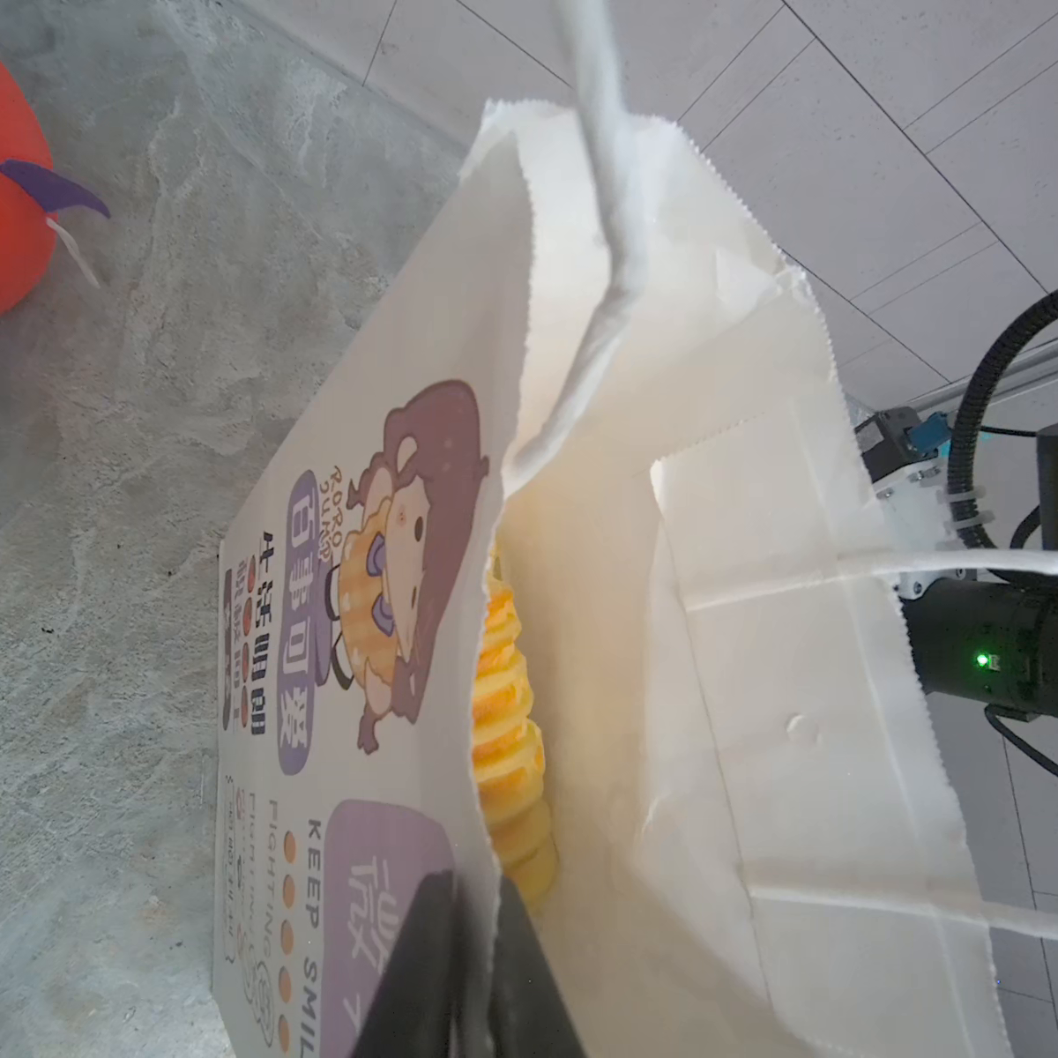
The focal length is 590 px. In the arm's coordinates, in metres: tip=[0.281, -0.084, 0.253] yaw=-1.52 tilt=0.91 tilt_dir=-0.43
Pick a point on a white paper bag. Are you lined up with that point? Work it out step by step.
White paper bag: at (733, 725)
Spot straight below the gripper: (311, 845)
Error right in the image ≈ 0.131 m
Error up in the image ≈ 0.029 m
Image right, in the arm's axes = (cos(yaw), sin(yaw)) = (cos(-1.52), sin(-1.52)) = (0.051, -0.999)
Image up, in the arm's axes = (-sin(yaw), cos(yaw)) = (0.999, 0.051)
Move = error right * image right + error up * image up = 0.131 * (0.051, -0.999) + 0.029 * (0.999, 0.051) = (0.036, -0.129) m
New position = tip + move = (0.281, -0.084) + (0.036, -0.129) = (0.317, -0.213) m
Distance to move = sqrt(0.036^2 + (-0.129)^2) = 0.134 m
Lined up (within 0.02 m)? 0.134 >= 0.02, so no
